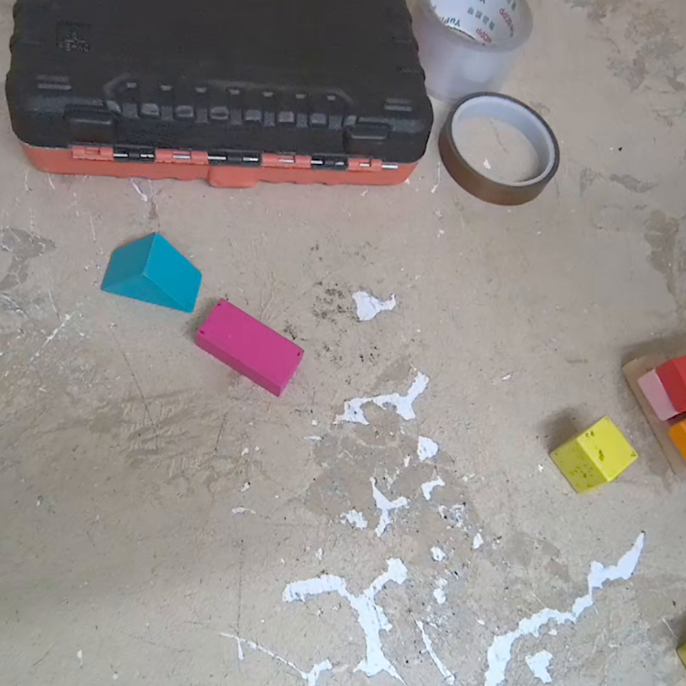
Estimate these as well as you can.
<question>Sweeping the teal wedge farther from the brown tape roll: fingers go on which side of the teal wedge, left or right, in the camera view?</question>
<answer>right</answer>
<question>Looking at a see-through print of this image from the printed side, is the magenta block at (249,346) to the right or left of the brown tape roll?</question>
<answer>left</answer>
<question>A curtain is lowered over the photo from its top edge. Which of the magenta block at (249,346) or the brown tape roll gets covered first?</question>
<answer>the brown tape roll</answer>
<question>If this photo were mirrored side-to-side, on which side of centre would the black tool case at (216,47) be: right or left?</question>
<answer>right</answer>
